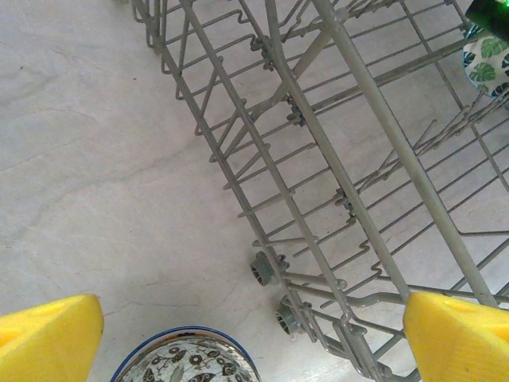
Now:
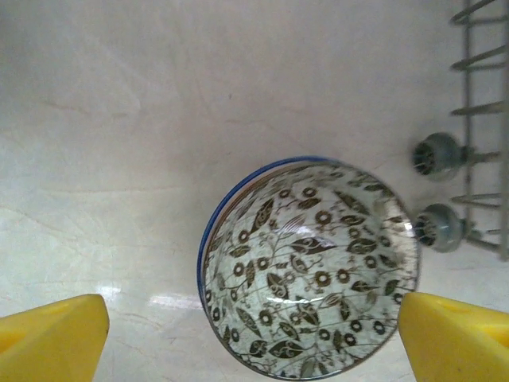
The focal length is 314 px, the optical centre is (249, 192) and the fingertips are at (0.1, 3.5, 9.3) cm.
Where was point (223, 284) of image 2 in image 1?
out of view
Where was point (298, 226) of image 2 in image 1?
[181, 374]
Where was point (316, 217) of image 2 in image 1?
[190, 361]
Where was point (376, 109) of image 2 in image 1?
[212, 252]
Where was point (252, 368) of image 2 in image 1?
out of view
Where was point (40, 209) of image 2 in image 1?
out of view
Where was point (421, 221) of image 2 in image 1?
[279, 316]
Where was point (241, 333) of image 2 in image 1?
out of view
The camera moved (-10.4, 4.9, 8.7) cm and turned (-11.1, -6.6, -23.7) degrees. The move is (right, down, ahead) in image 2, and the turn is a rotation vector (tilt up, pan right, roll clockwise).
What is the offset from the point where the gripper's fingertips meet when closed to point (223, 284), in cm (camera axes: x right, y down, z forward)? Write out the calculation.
Match in image 1: out of view, so can't triangulate
Depth ≈ 17.5 cm
Right of the camera = (x − centre x) × depth / focal length = (223 − 249) × 17.5 / 314 = -1.4 cm
Down from the camera = (y − centre y) × depth / focal length = (284 − 192) × 17.5 / 314 = 5.1 cm
From the fingertips = (right, down, depth) − fingertips = (-1.4, 5.1, 17.5) − (0.1, 3.5, 9.3) = (-1.5, 1.6, 8.2) cm
Between the fingers? no
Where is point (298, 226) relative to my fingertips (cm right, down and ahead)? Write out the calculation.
Match in image 1: (181, 374)
Lens distortion: small
Corrected for the turn = (181, 374) rotated by (11.1, 6.6, 23.7) degrees = (172, 268)
Shift in x = 172 − 298 = -126 px
Pixels from centre = 172 − 249 = -77 px
Depth = (focal length × move right − pixels from centre × move ahead) / shift = (314 × (-10.4) − (-77) × 8.7) / (-126) = (-3265.6 − (-669.9)) / (-126) = -2595.7 / (-126) = 20.6 cm
Right of the camera = (x − centre x) × depth / focal length = (298 − 249) × 20.6 / 314 = 3.2 cm
Down from the camera = (y − centre y) × depth / focal length = (226 − 192) × 20.6 / 314 = 2.2 cm
From the fingertips = (right, down, depth) − fingertips = (3.2, 2.2, 20.6) − (0.1, 3.5, 9.3) = (3.1, -1.3, 11.3) cm
Between the fingers? no
